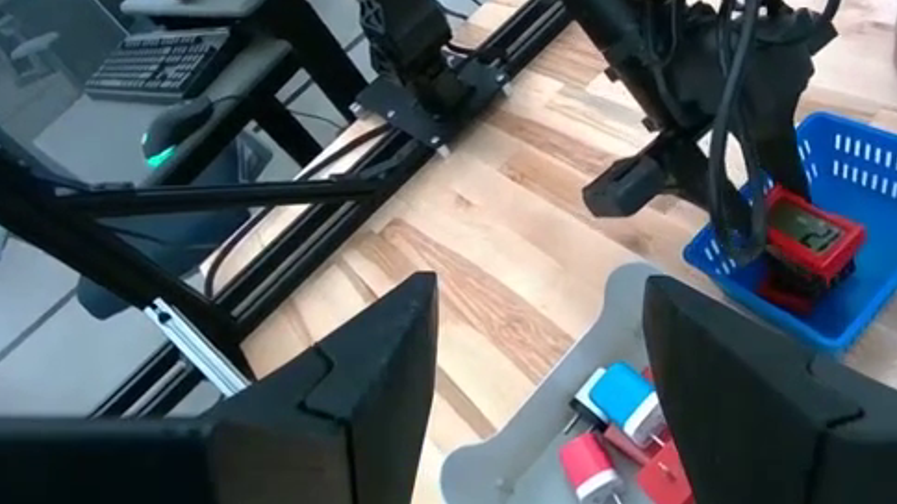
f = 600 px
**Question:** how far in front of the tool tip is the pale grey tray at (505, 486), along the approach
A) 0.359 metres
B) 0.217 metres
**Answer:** B) 0.217 metres

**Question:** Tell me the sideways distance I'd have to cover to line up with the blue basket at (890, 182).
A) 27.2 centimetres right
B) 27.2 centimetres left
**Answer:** A) 27.2 centimetres right

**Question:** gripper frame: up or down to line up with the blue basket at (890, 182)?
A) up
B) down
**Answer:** B) down

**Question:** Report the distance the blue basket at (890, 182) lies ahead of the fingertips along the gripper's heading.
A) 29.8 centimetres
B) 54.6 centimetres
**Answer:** A) 29.8 centimetres

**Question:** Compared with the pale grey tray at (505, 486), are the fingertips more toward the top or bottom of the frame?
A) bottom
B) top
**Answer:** B) top

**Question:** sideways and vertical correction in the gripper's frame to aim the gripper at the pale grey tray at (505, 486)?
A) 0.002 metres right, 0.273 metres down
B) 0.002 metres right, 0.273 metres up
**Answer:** A) 0.002 metres right, 0.273 metres down

